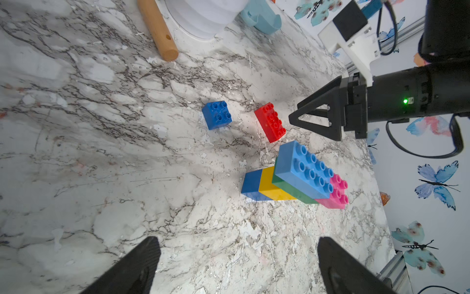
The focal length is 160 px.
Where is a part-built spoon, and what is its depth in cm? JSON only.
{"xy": [302, 175], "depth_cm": 15.3}
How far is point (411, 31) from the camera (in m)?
0.609
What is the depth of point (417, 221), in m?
0.573
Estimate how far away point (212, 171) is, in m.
0.228
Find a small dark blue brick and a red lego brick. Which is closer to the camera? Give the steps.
Small dark blue brick: at (216, 115), depth ≈ 22.5 cm
Red lego brick: at (270, 122), depth ≈ 29.7 cm
Comparison: 22.5 < 29.7
Answer: small dark blue brick
